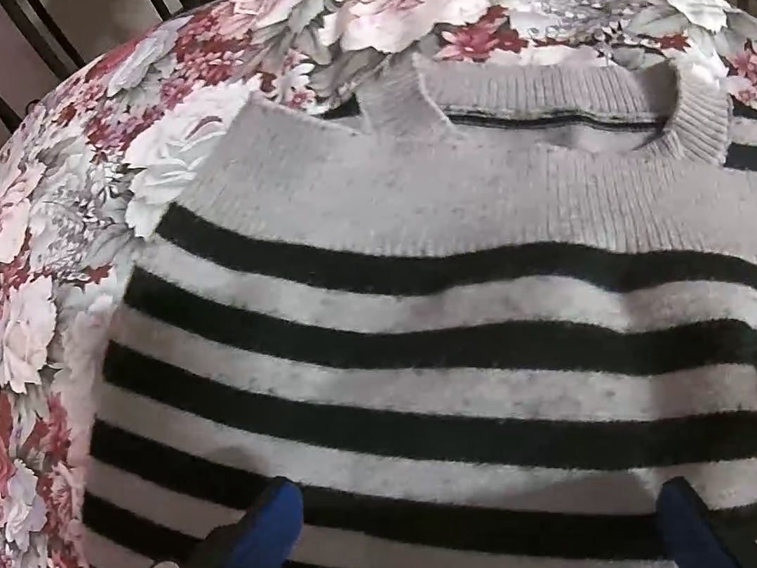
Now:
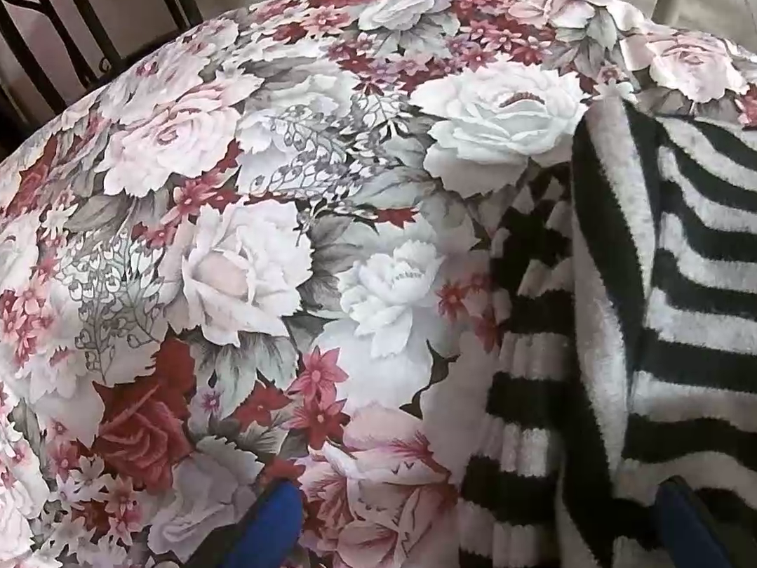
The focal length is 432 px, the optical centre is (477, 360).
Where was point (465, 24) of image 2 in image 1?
[180, 60]
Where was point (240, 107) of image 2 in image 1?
[31, 196]
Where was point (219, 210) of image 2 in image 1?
[17, 290]
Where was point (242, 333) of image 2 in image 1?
[26, 384]
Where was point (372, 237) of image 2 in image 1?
[81, 298]
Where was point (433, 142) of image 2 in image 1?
[132, 195]
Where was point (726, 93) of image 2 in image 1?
[435, 28]
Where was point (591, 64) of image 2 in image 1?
[279, 57]
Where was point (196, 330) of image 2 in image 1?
[8, 384]
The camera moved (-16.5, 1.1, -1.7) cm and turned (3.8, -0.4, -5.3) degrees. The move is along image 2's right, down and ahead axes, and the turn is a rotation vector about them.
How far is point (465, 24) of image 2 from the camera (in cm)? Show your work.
In image 1: (180, 60)
Lens distortion: too large to triangulate
Estimated depth ~ 20.7 cm
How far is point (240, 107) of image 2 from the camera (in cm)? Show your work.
In image 1: (31, 196)
Lens distortion: too large to triangulate
Estimated depth ~ 18.4 cm
